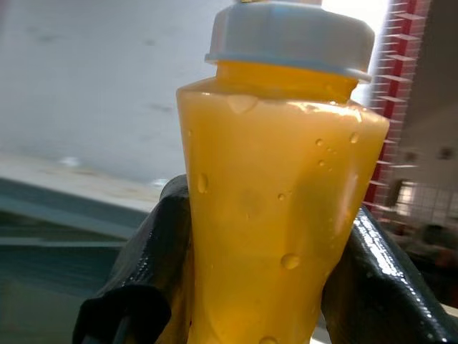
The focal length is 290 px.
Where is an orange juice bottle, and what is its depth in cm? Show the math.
Pixel: (279, 236)
Edge pixels: (187, 176), (373, 168)
Span in the image = sqrt((373 - 187)^2 + (176 - 168)^2) = 186 px
Real span: about 3.9 cm
Depth = focal length * real span / span in the image = 290 * 3.9 / 186 = 6.1 cm
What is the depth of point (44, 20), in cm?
83.2
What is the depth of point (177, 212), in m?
0.065
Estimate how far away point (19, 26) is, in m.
0.829
